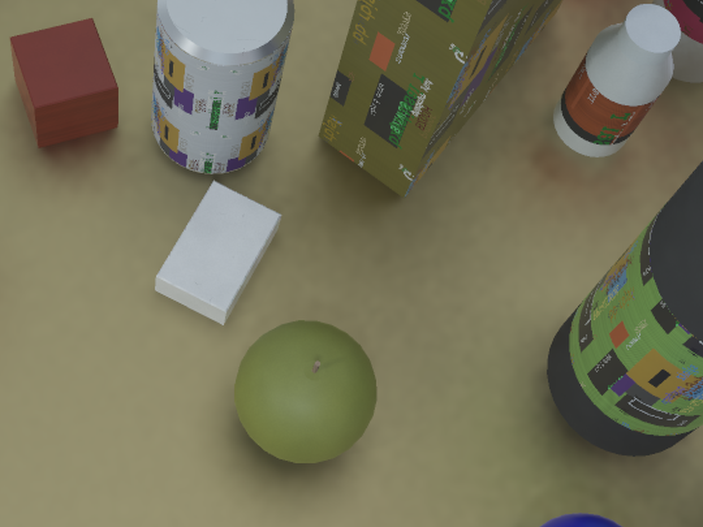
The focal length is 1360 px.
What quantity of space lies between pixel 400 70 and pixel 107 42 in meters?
0.20

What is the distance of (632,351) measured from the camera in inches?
24.70

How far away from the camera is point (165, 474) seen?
2.222 feet

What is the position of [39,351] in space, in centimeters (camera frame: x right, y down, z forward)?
(-15.9, 4.5, 69.2)

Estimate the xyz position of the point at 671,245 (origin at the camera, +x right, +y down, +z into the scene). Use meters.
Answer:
(0.134, -0.008, 0.569)

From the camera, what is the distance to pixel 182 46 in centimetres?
63.8

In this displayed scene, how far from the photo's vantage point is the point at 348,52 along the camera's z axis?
26.84 inches

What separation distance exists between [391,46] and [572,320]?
0.17 m

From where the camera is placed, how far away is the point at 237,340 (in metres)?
0.71

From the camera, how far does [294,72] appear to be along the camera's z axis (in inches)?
30.74

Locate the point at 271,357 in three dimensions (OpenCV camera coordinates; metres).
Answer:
(-0.038, 0.045, 0.647)

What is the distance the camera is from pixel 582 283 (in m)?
0.76

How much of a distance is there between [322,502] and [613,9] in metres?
0.36

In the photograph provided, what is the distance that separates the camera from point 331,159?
0.76 metres

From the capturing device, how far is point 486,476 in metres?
0.70
